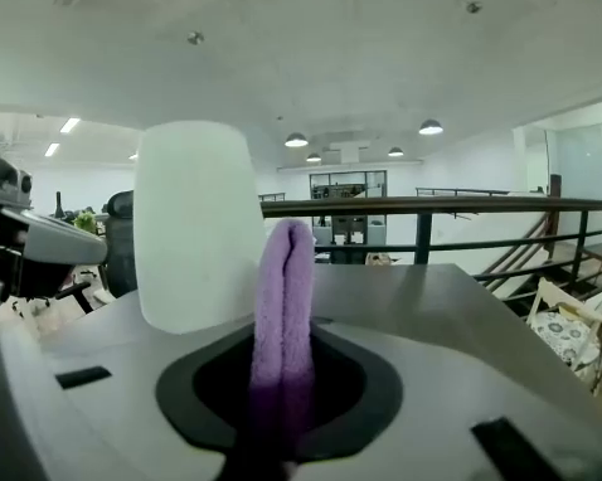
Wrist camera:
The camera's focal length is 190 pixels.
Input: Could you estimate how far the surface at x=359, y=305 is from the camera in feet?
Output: ~1.7 feet
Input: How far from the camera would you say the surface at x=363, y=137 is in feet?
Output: ~18.8 feet
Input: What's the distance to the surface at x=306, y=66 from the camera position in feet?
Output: ~8.6 feet
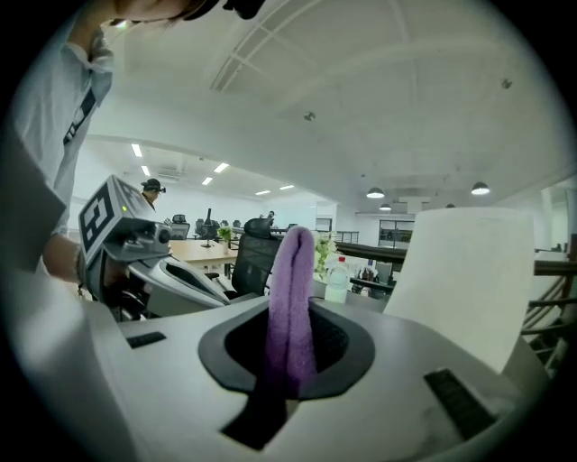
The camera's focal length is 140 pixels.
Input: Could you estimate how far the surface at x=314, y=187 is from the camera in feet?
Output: ~12.7 feet
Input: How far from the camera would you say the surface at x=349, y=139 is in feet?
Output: ~9.4 feet
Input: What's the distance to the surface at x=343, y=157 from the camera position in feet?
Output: ~11.7 feet
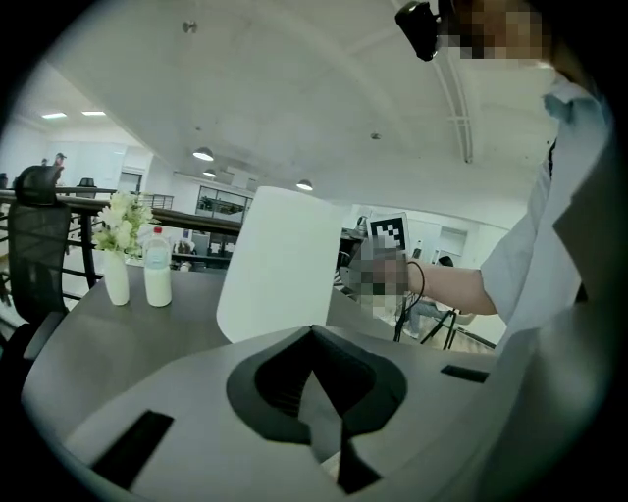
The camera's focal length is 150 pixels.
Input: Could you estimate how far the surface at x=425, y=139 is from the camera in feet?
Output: ~7.2 feet
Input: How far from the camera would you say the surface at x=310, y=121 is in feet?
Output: ~9.0 feet
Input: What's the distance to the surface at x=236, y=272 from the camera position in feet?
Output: ~0.5 feet
